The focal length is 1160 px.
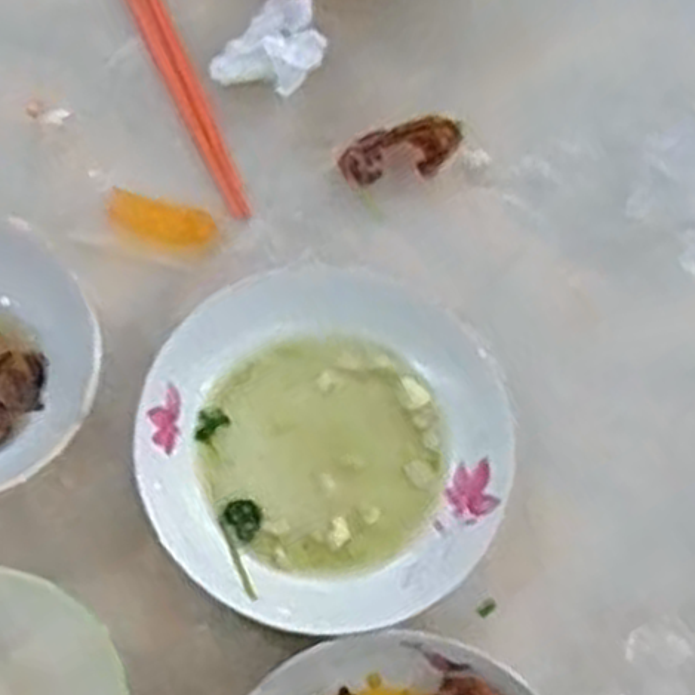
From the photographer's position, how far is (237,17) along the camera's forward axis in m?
0.617

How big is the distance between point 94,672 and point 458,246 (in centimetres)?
27.7

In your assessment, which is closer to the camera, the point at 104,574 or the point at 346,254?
the point at 104,574

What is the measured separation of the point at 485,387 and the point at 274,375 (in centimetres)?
9.9

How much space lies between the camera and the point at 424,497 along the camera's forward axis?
0.543 m

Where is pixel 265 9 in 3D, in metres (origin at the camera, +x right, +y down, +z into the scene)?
(-0.043, -0.170, 0.610)

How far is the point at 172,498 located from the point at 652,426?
0.783 ft

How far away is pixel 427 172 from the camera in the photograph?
602mm

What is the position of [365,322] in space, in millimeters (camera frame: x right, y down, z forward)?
(8, -11, 562)

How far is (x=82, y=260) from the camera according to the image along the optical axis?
22.03 inches

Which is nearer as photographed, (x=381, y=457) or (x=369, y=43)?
(x=381, y=457)

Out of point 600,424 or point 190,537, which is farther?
point 600,424

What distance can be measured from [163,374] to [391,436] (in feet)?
0.367

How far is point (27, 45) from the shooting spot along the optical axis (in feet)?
1.992

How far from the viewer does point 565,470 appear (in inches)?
22.52

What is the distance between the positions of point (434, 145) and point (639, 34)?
5.72 inches

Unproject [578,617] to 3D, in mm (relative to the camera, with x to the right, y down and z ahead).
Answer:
(108, 126, 542)

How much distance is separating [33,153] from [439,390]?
23.3 centimetres

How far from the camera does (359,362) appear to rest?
0.560 meters

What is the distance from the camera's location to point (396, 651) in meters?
0.518

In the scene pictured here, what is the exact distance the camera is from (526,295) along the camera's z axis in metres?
0.595
